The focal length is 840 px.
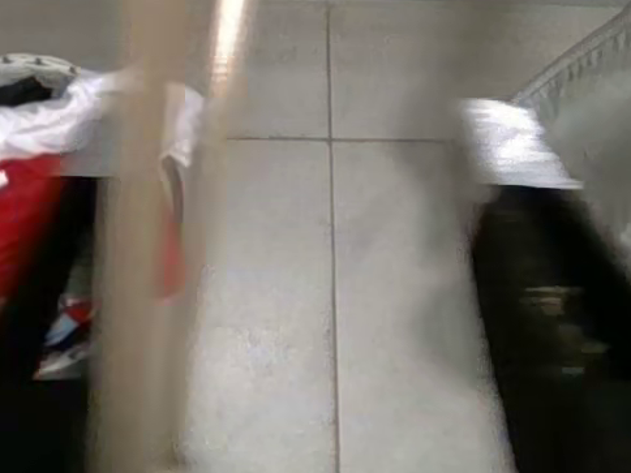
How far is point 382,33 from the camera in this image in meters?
1.313

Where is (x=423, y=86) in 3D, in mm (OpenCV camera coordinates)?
(166, -235, 1322)

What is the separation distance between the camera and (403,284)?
1.315 metres

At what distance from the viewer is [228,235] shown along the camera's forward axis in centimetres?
127.3

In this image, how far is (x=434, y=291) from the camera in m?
1.321

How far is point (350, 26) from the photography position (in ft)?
4.287

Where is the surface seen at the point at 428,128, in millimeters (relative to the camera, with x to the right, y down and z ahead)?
(173, -170, 1322)

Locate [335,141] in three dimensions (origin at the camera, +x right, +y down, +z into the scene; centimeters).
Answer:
(3.0, -14.8, 130.2)

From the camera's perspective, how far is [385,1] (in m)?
1.316

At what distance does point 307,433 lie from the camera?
1.294m

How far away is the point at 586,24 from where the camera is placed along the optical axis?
1.363 metres

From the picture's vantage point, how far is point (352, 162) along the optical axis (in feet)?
4.282
